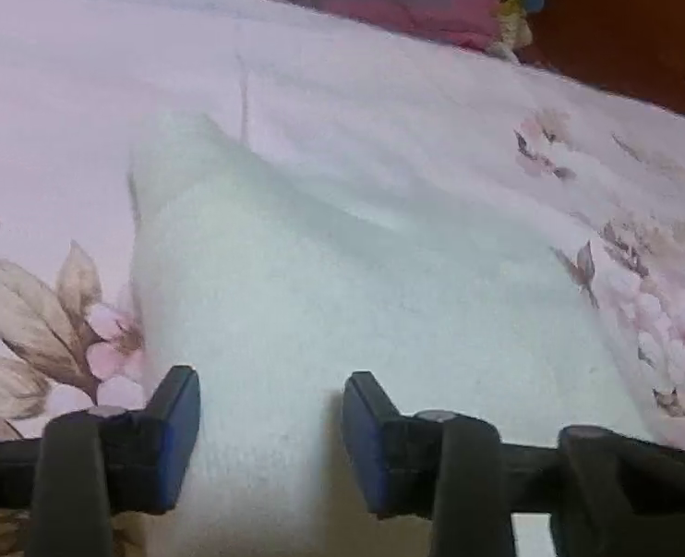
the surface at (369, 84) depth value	419 mm
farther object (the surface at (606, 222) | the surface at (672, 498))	The surface at (606, 222)
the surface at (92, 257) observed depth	233 mm
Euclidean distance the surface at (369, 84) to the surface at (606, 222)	184 mm
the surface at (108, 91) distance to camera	303 mm
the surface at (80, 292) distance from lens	220 mm
